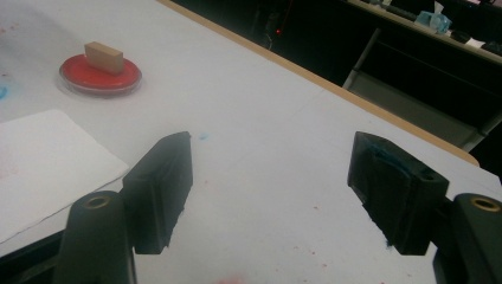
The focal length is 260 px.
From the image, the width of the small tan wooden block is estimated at 25 mm.
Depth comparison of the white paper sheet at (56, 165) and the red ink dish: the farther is the red ink dish.
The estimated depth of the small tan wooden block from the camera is 269 mm.
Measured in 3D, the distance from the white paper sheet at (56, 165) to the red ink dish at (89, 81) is 105 mm.
